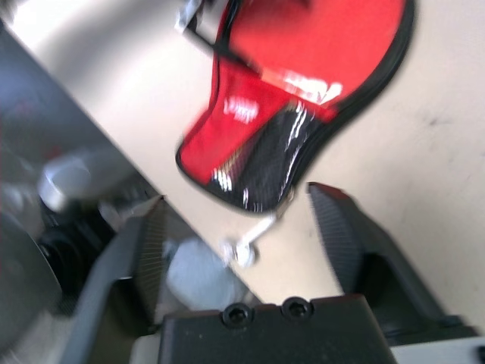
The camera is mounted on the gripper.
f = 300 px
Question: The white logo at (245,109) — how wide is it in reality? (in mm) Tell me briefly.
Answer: To grasp the white logo at (245,109), the gripper must open about 25 mm.

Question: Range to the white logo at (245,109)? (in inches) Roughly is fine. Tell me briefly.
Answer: Relative to the camera, the white logo at (245,109) sits at a depth of 13 in.

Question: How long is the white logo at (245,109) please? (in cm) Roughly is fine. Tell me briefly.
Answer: The object referred to as the white logo at (245,109) is roughly 4 cm long.

